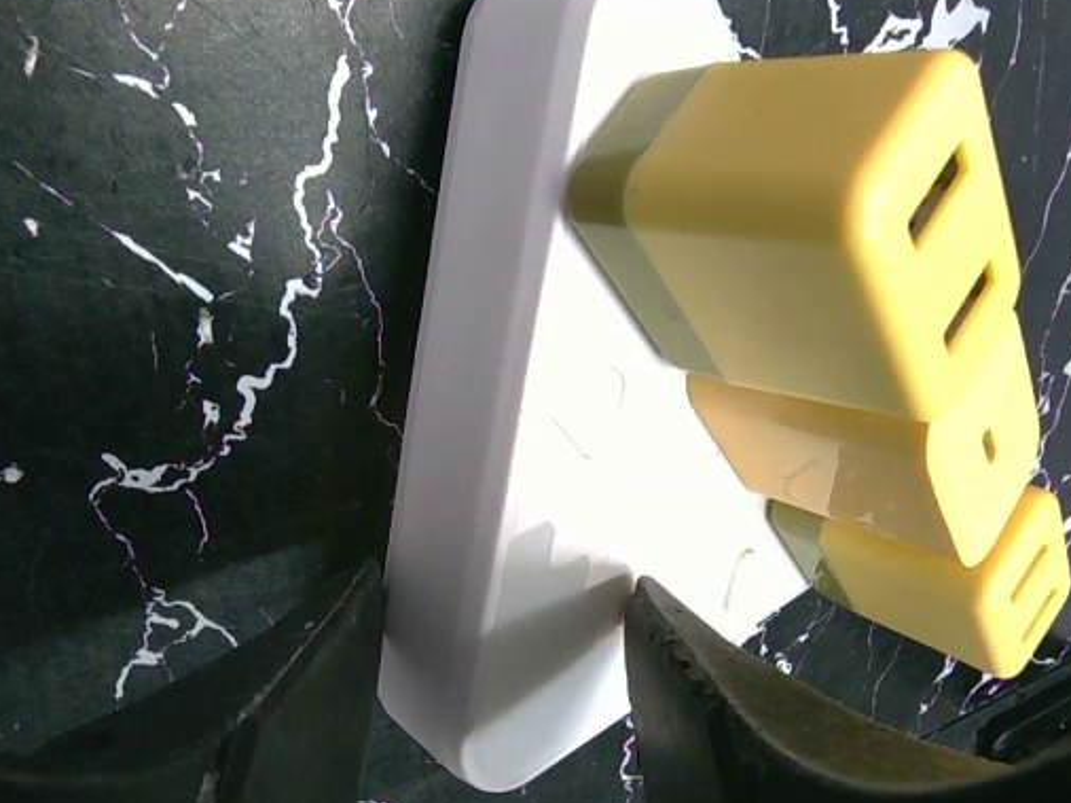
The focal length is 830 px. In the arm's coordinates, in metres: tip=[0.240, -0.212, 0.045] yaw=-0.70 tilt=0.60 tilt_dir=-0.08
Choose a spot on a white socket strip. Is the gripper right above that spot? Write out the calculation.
White socket strip: at (525, 498)
Where the gripper would land: (499, 588)
Error right in the picture ≈ -0.002 m
Error up in the picture ≈ 0.026 m
Picture right, in the arm's axes = (cos(yaw), sin(yaw)) = (cos(-0.70), sin(-0.70)) = (0.765, -0.644)
Picture up, in the arm's axes = (-sin(yaw), cos(yaw)) = (0.644, 0.765)
Move = error right · picture right + error up · picture up = -0.002 · (0.765, -0.644) + 0.026 · (0.644, 0.765) = (0.015, 0.021) m
Goal = tip + move = (0.240, -0.212) + (0.015, 0.021) = (0.255, -0.191) m
Length of the move = √(0.015² + 0.021²) = 0.026 m
Lined up (within 0.02 m)? 0.026 ≥ 0.02, so no
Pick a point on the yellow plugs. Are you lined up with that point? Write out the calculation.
Yellow plugs: at (801, 202)
Where the gripper would land: (499, 588)
Error right in the picture ≈ 0.013 m
Error up in the picture ≈ 0.073 m
Picture right, in the arm's axes = (cos(yaw), sin(yaw)) = (cos(-0.70), sin(-0.70)) = (0.765, -0.644)
Picture up, in the arm's axes = (-sin(yaw), cos(yaw)) = (0.644, 0.765)
Move = error right · picture right + error up · picture up = 0.013 · (0.765, -0.644) + 0.073 · (0.644, 0.765) = (0.057, 0.047) m
Goal = tip + move = (0.240, -0.212) + (0.057, 0.047) = (0.297, -0.165) m
Length of the move = √(0.057² + 0.047²) = 0.074 m
Lined up (within 0.02 m)? 0.074 ≥ 0.02, so no
